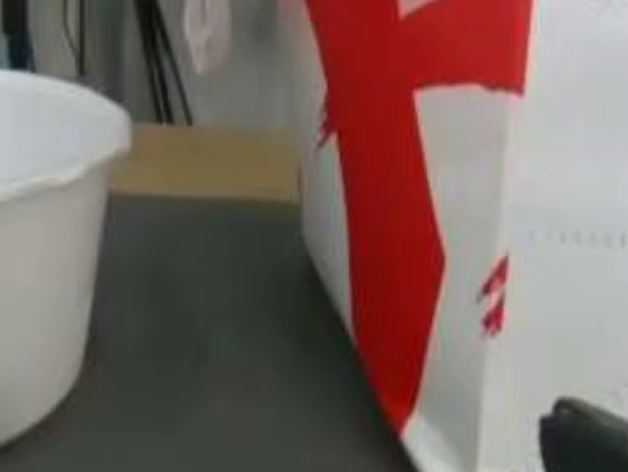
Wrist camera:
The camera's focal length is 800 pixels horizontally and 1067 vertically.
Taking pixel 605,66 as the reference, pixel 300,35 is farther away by 8.1 centimeters.
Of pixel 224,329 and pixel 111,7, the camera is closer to pixel 224,329.
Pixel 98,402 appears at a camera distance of 35.4 centimeters.
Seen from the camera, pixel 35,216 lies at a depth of 28.3 centimeters.
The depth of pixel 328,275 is 38.8 centimeters.
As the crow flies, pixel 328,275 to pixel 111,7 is 227.1 centimeters.
